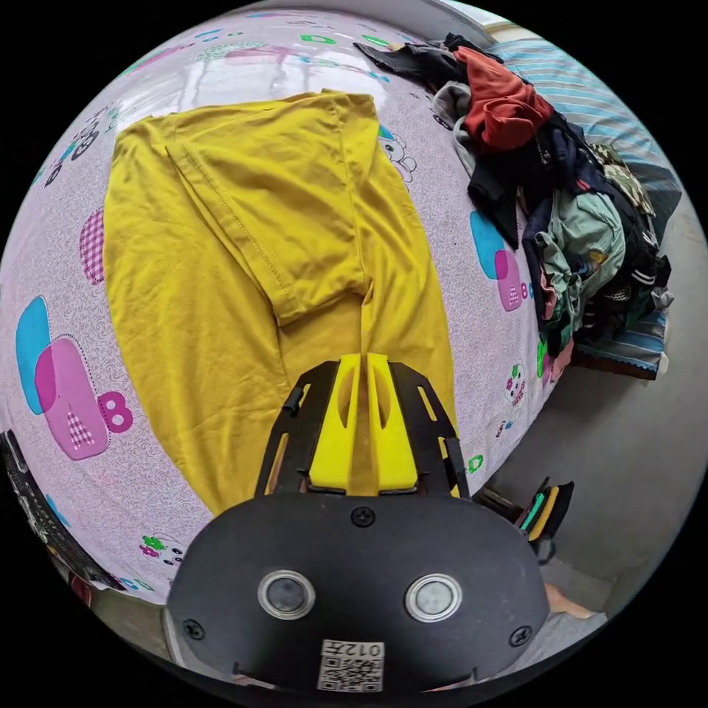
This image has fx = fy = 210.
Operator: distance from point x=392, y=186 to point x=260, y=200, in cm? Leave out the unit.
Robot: 13.2
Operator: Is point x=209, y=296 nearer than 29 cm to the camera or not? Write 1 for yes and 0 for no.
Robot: 1
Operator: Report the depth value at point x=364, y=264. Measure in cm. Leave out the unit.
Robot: 17.0
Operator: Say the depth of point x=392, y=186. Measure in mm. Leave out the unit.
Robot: 168
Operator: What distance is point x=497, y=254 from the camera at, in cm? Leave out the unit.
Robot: 28.4
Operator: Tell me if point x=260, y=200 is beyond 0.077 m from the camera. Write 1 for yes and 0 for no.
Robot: 1
